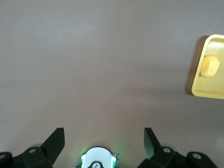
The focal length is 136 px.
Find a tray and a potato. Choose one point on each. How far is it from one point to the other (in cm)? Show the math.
Tray: at (207, 89), depth ≈ 61.7 cm
Potato: at (209, 66), depth ≈ 55.7 cm
Difference in the image plane ≈ 10.6 cm
Depth difference = 61.7 - 55.7 = 6.0 cm
Distance = √(difference in the image plane² + depth difference²) = √(10.6² + 6.0²) = 12.2 cm
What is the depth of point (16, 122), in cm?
70.6
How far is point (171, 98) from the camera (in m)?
0.633
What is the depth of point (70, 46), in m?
0.589
